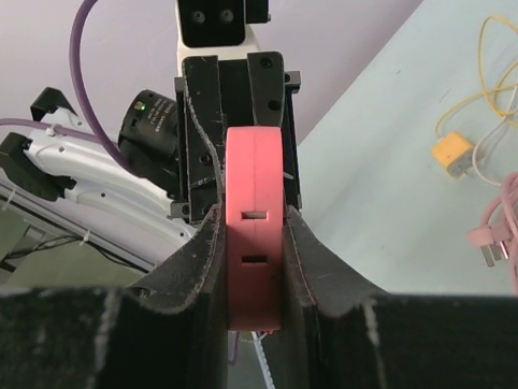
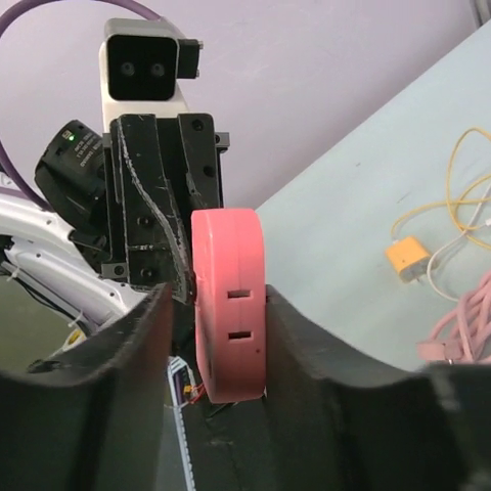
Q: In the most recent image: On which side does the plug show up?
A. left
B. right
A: B
